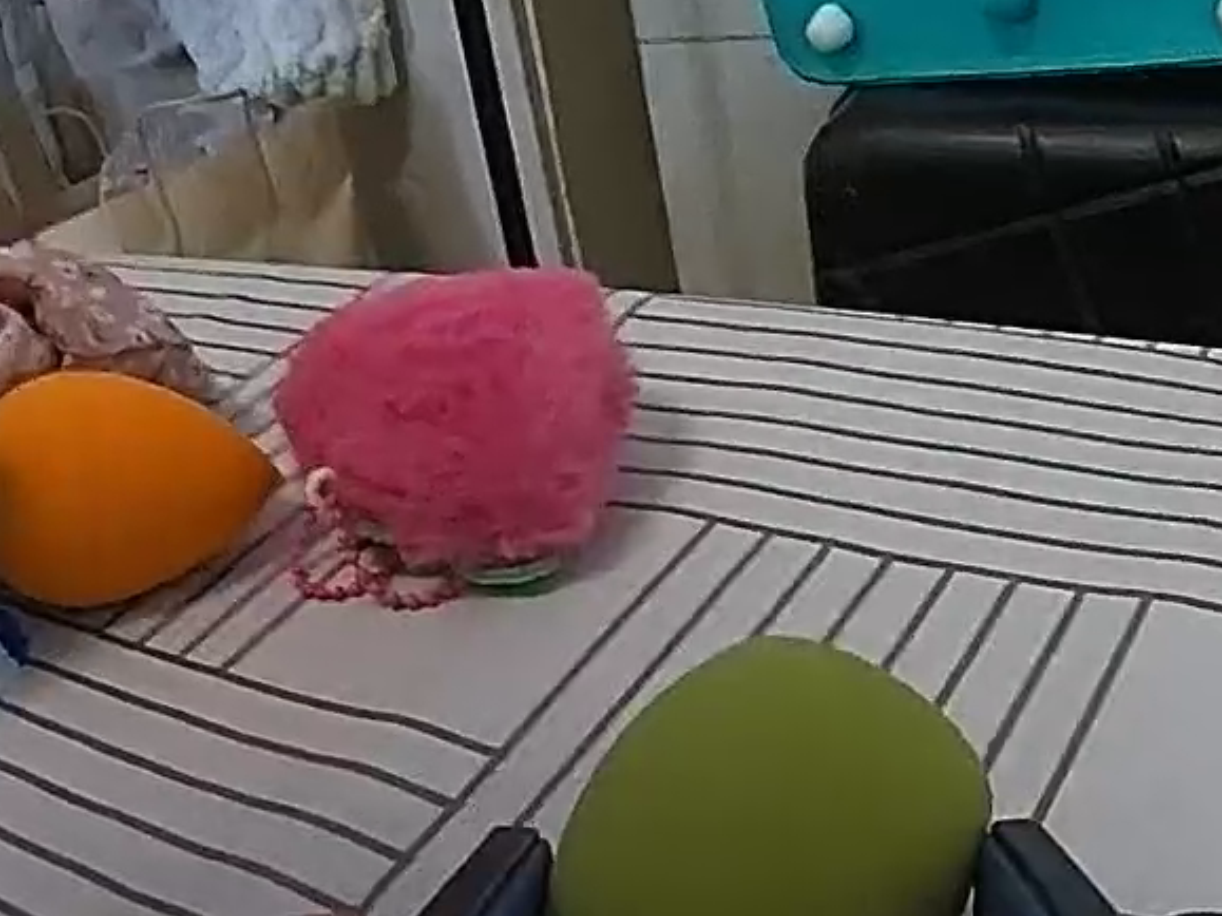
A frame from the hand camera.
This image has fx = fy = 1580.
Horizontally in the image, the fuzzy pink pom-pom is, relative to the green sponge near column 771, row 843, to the left.
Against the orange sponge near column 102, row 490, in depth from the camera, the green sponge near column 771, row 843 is closer.
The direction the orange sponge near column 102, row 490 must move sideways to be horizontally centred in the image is right.
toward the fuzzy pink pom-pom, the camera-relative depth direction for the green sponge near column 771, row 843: farther
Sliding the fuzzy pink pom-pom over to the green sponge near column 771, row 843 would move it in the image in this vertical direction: down.
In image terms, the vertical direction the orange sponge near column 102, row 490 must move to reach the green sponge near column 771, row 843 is down.
